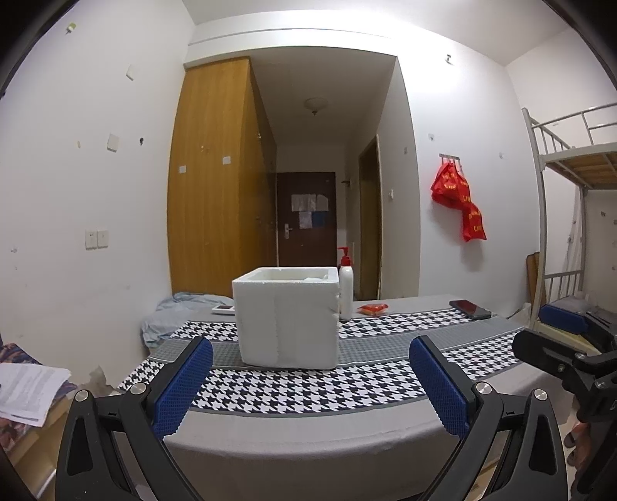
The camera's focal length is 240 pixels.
the surface at (343, 417) or the surface at (221, 134) nearer to camera
The surface at (343, 417)
Tell me how far into the scene the surface at (288, 292) sits, measured from the camera. No need to be exact. Say it as you would aloud.
Thirty-eight centimetres
Hey, which is nearer the camera, the surface at (396, 105) or the surface at (391, 405)?
The surface at (391, 405)
Please report the distance between the lens and the surface at (159, 261). No need to be exact. Say it as you would aloud.
One hundred forty-five centimetres
What's the distance from my viewpoint to the surface at (110, 326)? No need to be exact. Say it as you would aloud.
Eighty-eight centimetres
Measure the straight-line distance from the surface at (391, 405) to the surface at (110, 326). No need to be exact. Say it as you would aloud.
One hundred thirty-one centimetres
